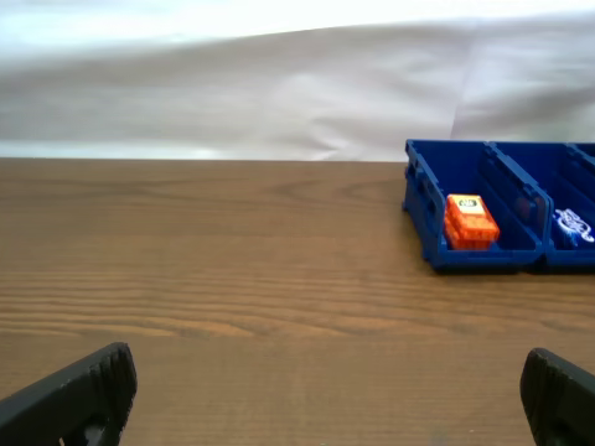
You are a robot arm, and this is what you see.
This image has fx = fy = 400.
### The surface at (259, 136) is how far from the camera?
about 59.8 centimetres

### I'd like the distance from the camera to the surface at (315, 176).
about 57.2 centimetres

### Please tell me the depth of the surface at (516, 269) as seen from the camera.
about 38.8 centimetres

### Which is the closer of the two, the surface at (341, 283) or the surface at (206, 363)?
the surface at (206, 363)

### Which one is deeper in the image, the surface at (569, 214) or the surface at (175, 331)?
the surface at (569, 214)

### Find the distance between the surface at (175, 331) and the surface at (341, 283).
about 15.1 centimetres

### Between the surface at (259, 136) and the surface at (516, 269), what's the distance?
about 38.6 centimetres

